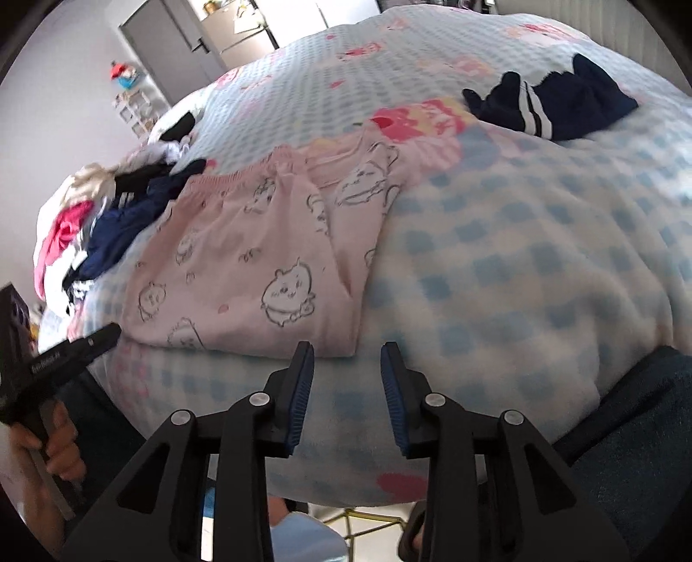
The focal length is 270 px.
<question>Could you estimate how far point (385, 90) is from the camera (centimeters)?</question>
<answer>31.2cm</answer>
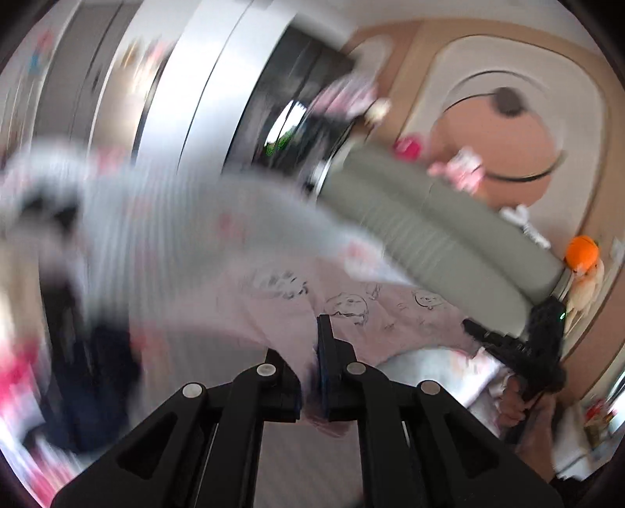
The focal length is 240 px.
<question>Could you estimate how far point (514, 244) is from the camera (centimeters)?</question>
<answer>67.0cm</answer>
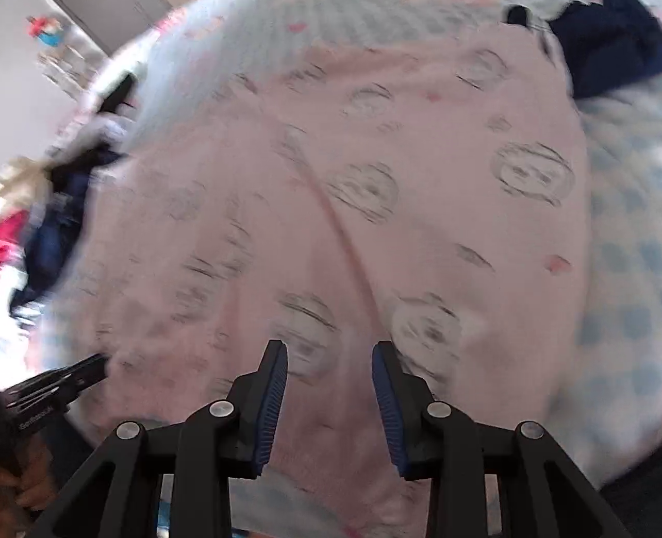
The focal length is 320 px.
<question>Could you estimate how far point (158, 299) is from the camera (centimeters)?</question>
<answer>21.4cm</answer>
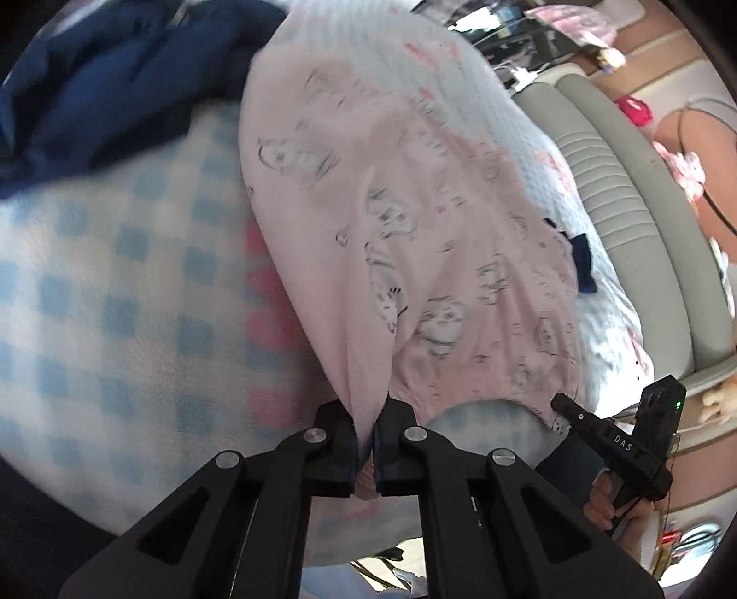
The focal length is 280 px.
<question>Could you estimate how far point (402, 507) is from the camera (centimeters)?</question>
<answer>12.2cm</answer>
